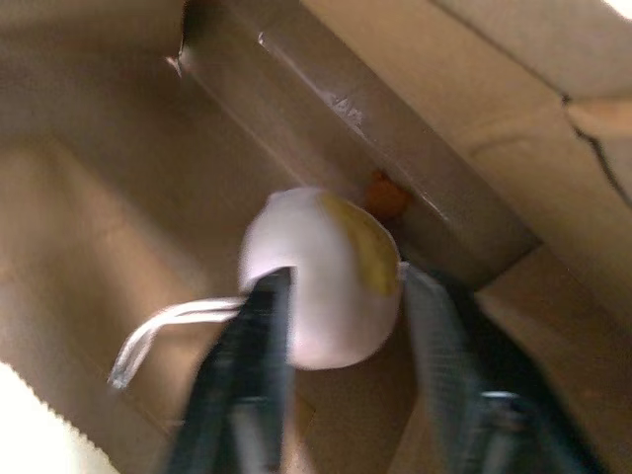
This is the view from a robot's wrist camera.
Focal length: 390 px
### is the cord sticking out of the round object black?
no, the cord is white.

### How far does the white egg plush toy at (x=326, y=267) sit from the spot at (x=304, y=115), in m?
approximately 0.128 m

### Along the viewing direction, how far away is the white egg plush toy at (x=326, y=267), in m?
approximately 0.130 m

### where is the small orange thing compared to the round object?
it's right next to the round object, by the side of the cardboard box.

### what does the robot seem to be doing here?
picking up an object in a box

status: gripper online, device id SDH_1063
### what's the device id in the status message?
the device id is SDH_1063.

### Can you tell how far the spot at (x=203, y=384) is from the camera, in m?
approximately 0.067 m

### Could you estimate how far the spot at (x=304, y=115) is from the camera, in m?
approximately 0.229 m

